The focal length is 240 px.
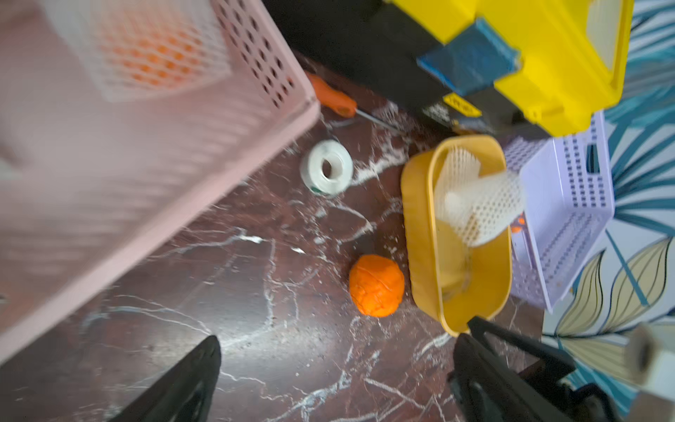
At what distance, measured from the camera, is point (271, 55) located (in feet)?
0.611

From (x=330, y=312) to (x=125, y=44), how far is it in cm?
29.7

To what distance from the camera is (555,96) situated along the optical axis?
0.740 ft

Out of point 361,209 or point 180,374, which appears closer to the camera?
point 180,374

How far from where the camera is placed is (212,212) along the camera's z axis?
0.232 metres

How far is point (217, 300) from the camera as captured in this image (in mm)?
237

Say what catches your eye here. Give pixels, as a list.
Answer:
- loose white foam net (474,197)

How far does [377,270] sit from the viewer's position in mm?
268

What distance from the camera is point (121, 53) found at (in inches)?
6.29

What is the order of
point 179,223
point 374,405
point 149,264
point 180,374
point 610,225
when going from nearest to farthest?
point 180,374 < point 179,223 < point 149,264 < point 374,405 < point 610,225

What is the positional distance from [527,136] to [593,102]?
0.211ft

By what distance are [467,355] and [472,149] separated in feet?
1.051

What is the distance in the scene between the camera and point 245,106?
23.7 cm

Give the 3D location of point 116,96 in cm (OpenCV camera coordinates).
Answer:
(-15.8, -7.7, 16.9)

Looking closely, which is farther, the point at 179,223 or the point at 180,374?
the point at 179,223

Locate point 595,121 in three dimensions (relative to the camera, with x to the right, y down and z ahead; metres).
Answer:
(0.532, -0.172, 0.484)

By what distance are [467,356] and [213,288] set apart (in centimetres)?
22.7

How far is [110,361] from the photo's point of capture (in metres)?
0.200
